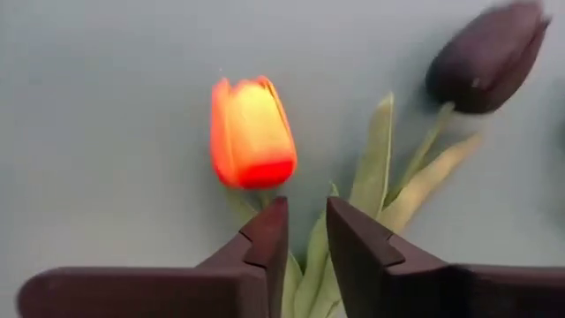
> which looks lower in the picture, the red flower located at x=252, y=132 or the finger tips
the finger tips
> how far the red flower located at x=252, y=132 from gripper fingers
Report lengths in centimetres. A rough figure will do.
4 cm
